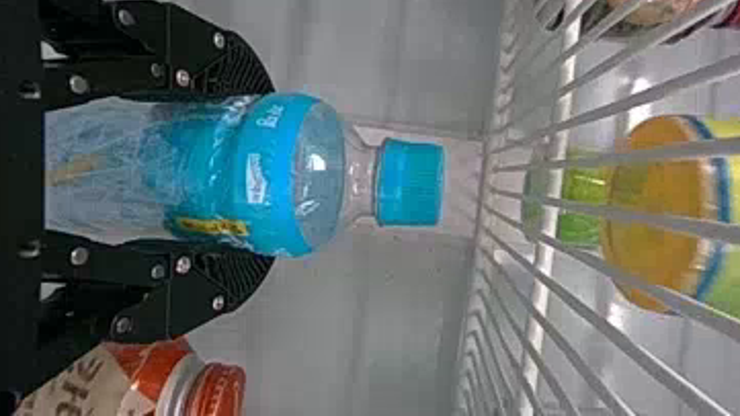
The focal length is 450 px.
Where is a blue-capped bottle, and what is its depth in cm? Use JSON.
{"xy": [255, 175], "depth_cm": 14.3}
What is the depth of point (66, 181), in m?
0.152
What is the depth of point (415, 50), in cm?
39.9
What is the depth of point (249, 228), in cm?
14.8
